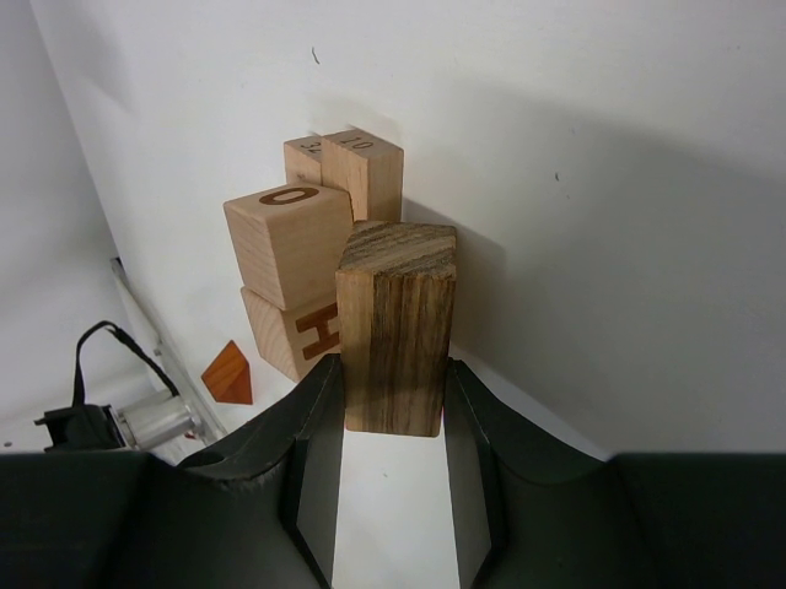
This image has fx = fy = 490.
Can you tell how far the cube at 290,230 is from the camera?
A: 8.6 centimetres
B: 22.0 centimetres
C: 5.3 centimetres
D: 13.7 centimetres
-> D: 13.7 centimetres
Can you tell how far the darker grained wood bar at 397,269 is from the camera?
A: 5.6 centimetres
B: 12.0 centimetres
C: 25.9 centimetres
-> B: 12.0 centimetres
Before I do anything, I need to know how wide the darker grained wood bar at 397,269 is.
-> 2.9 centimetres
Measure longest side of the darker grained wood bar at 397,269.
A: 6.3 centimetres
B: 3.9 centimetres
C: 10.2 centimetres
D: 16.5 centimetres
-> A: 6.3 centimetres
